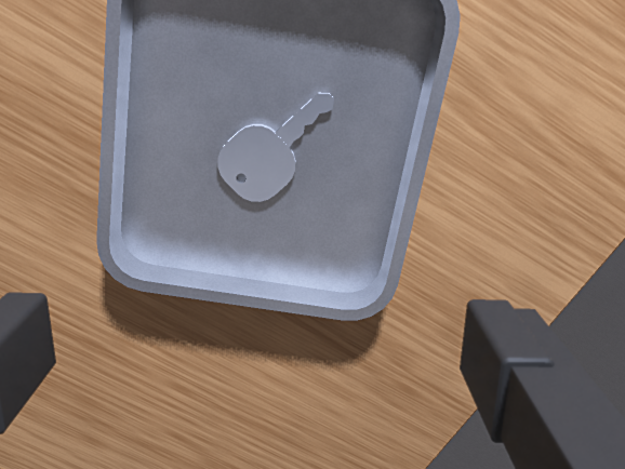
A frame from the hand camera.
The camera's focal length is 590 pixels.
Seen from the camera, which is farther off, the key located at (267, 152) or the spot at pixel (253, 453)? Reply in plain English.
Ranking the key located at (267, 152) and the spot at pixel (253, 453) by depth, the farther comes out as the spot at pixel (253, 453).
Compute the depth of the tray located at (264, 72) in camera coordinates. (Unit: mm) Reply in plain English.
From where the picture was taken, the tray located at (264, 72) is about 221mm away.
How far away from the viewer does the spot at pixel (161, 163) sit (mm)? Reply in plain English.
The spot at pixel (161, 163) lies at roughly 232mm from the camera.
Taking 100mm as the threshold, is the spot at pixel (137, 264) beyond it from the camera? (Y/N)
Y
